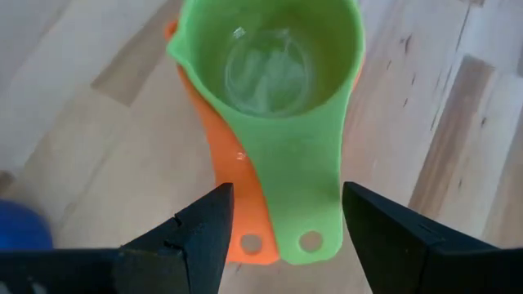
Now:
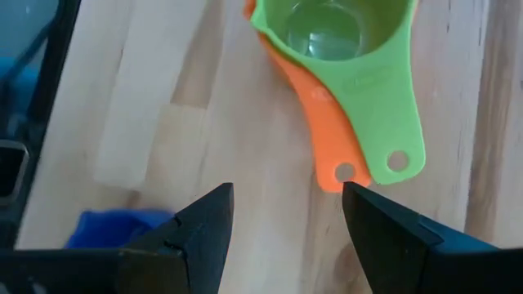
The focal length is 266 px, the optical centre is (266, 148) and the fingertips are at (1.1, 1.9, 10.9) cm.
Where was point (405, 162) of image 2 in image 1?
[319, 243]
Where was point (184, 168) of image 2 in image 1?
[76, 167]
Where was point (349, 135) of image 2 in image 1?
[260, 204]
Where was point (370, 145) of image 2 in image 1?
[281, 220]
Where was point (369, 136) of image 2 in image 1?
[281, 210]
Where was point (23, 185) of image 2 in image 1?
out of view
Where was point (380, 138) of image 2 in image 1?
[294, 214]
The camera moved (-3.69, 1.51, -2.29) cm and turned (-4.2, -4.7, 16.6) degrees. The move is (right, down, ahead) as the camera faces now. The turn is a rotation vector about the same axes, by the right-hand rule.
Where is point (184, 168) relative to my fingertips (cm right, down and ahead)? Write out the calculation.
In image 1: (76, 167)
Lens distortion: small
Corrected for the turn = (76, 167) rotated by (4.2, 4.7, -16.6) degrees = (118, 194)
Shift in x = 118 - 184 = -66 px
Pixels from centre = 118 - 266 = -148 px
Depth = (focal length * move right - pixels from centre * move ahead) / shift = (266 * (-3.69) - (-148) * (-2.29)) / (-66) = (-981.54 - 338.92) / (-66) = -1320.46 / (-66) = 20.0 cm
Right of the camera = (x - centre x) * depth / focal length = (184 - 266) * 20.0 / 266 = -6.2 cm
Down from the camera = (y - centre y) * depth / focal length = (168 - 148) * 20.0 / 266 = 1.5 cm
From the fingertips = (right, down, depth) - fingertips = (-6.2, 1.5, 20.0) - (1.1, 1.9, 10.9) = (-7.3, -0.4, 9.1) cm
Between the fingers? no
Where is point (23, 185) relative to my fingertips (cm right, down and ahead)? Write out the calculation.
In image 1: out of view, so can't triangulate
Depth by eye ≈ 20.5 cm
Right of the camera ≈ -19.0 cm
Down from the camera ≈ 2.9 cm
From the fingertips = (right, down, depth) - fingertips = (-19.0, 2.9, 20.5) - (1.1, 1.9, 10.9) = (-20.1, 1.0, 9.6) cm
Between the fingers? no
